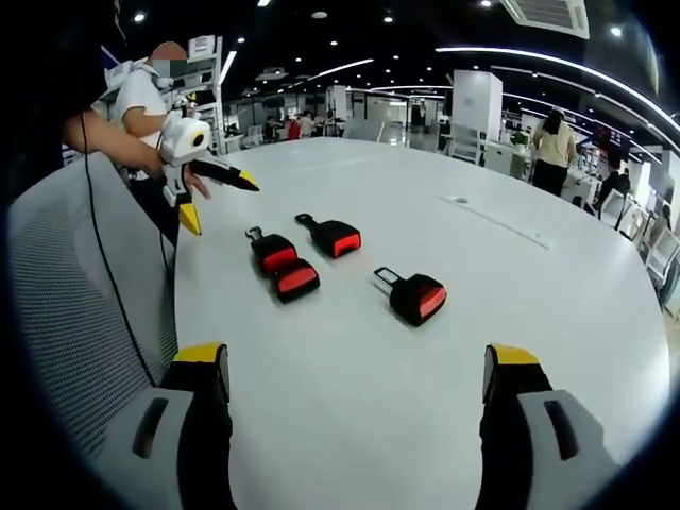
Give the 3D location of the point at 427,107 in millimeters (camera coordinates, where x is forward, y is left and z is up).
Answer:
(4883, -2133, 3922)

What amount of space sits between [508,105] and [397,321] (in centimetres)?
742.9

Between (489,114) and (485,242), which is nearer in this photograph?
(485,242)

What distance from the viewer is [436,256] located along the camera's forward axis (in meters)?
0.33

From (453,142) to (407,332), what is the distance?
4213mm

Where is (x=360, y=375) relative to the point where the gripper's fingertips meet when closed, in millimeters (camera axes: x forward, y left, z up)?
(52, -7, -46)

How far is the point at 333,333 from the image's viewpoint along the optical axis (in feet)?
0.71

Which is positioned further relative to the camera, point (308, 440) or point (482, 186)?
point (482, 186)

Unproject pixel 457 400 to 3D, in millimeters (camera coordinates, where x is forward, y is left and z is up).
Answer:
(147, -94, -126)

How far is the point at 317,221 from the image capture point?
0.43 meters

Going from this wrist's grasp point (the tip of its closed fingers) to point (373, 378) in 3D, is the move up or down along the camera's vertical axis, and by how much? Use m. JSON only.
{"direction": "down", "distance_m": 0.048}

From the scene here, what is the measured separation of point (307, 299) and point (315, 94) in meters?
7.56

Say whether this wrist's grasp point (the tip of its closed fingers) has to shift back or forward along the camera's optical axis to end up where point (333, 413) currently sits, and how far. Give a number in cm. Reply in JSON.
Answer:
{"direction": "forward", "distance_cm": 2.0}

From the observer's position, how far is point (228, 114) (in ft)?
16.66

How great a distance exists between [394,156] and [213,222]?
892 mm

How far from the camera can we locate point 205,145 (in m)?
0.27

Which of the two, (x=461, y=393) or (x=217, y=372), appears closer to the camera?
(x=217, y=372)

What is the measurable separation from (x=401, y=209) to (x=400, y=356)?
1.156 feet

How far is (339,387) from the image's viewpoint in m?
0.17

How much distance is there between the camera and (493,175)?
89.3 centimetres

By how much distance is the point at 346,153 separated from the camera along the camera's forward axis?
1.04 m

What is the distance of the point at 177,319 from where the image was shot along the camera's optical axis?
217 millimetres

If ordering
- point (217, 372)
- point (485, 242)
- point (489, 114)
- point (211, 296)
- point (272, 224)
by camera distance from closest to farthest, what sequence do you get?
point (217, 372) → point (211, 296) → point (485, 242) → point (272, 224) → point (489, 114)

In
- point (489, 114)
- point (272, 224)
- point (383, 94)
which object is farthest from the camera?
point (383, 94)

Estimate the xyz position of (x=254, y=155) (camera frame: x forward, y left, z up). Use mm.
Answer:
(1187, 568, 590)

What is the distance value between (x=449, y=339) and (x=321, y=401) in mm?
139

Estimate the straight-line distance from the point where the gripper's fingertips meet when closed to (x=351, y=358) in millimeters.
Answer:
75
